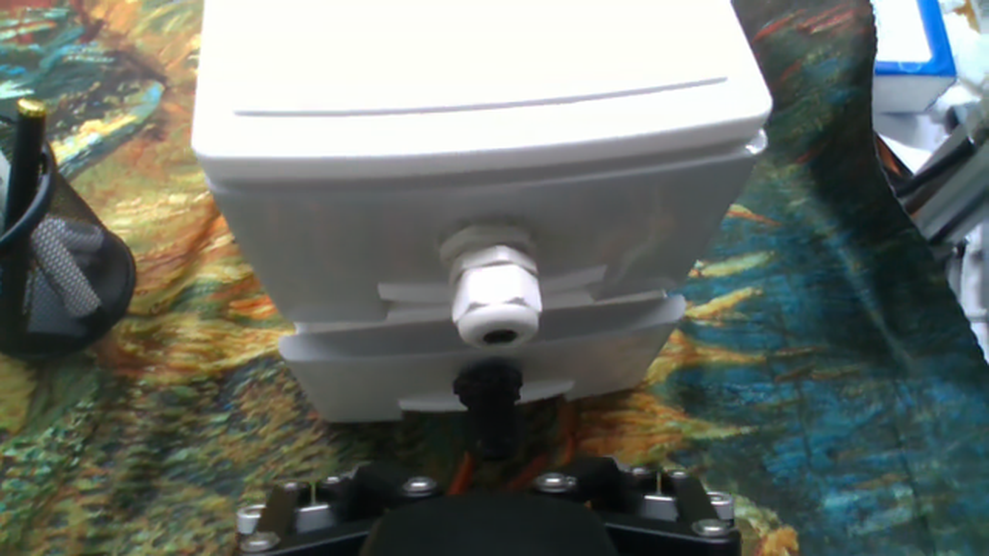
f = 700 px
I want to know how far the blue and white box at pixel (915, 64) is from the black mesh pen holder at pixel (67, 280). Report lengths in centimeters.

47.6

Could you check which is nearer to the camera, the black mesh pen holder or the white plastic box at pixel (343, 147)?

white plastic box

